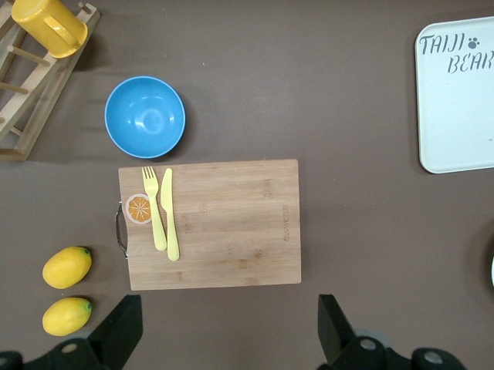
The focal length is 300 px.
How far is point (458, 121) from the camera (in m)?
0.547
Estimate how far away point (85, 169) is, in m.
0.558
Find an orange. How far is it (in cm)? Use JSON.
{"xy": [137, 208], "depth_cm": 55.0}
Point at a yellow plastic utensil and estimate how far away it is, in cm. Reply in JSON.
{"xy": [151, 186], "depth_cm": 54.3}
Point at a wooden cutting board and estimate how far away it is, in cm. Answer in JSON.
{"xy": [237, 212], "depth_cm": 55.4}
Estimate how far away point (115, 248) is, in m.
0.576
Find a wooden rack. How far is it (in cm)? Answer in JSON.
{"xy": [42, 88], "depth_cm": 48.3}
